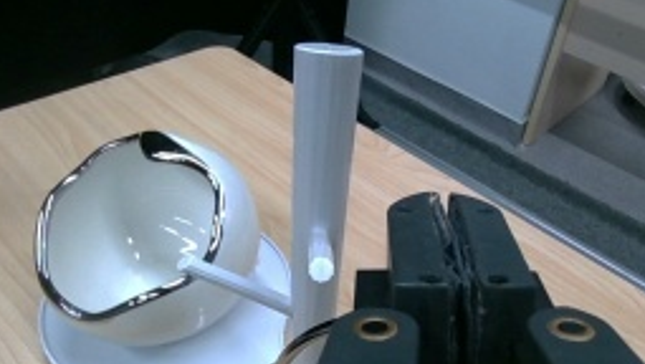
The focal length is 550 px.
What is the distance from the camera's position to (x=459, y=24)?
1.631 metres

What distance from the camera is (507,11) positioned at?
1.498 meters

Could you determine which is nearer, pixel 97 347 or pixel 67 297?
pixel 67 297

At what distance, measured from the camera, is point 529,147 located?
1650 mm

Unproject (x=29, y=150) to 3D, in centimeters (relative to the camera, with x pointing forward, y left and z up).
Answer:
(54.8, 26.9, 2.8)

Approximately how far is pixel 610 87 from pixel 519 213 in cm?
90.8

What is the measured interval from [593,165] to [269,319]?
58.65 inches

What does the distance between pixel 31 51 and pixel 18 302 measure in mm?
1272

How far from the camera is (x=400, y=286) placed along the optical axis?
7.9cm

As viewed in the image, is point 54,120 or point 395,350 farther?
point 54,120

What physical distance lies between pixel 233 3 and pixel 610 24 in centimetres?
114.1

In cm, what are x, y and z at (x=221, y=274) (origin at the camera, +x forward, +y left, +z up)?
(22.6, 4.0, -3.7)

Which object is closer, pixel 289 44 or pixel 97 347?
pixel 97 347

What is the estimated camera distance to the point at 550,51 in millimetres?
1466

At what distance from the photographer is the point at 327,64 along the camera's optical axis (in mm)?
158

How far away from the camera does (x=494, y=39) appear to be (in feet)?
5.142

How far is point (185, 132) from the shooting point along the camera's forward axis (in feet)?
1.914

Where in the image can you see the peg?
(317, 274)
